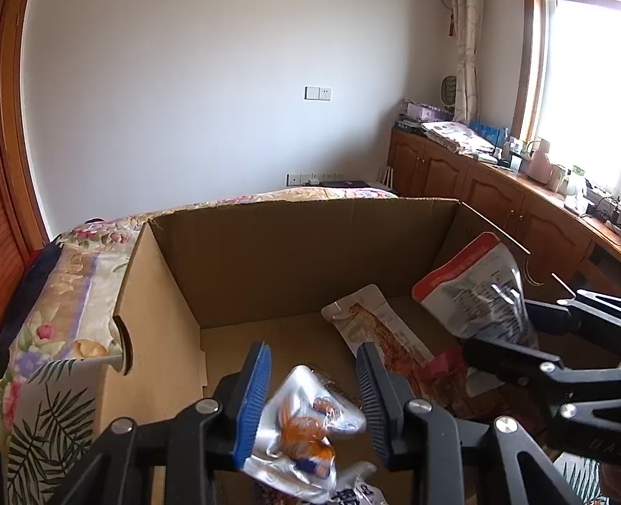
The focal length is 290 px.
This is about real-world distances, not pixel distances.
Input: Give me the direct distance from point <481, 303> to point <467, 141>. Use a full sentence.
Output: Point <467, 141> lies at a distance from point <481, 303> of about 165 cm.
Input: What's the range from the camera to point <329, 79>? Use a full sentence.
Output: The photo places point <329, 79> at a depth of 164 cm.
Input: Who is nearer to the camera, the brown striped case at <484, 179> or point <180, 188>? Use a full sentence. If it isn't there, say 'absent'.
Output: absent
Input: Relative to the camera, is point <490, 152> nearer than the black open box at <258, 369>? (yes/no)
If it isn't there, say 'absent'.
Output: absent
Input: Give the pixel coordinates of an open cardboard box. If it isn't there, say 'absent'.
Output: <270, 249>
